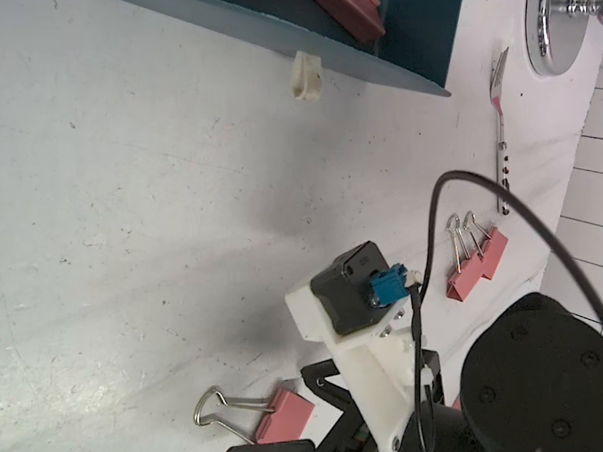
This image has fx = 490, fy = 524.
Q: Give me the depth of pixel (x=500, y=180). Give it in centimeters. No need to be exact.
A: 52 centimeters
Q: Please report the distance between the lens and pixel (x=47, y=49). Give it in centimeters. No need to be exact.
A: 21 centimeters
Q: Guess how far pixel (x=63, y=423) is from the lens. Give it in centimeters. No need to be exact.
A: 25 centimeters
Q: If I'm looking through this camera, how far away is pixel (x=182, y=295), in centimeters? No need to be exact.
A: 28 centimeters
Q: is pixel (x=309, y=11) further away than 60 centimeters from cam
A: no
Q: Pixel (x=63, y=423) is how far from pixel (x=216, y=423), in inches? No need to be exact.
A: 4 inches
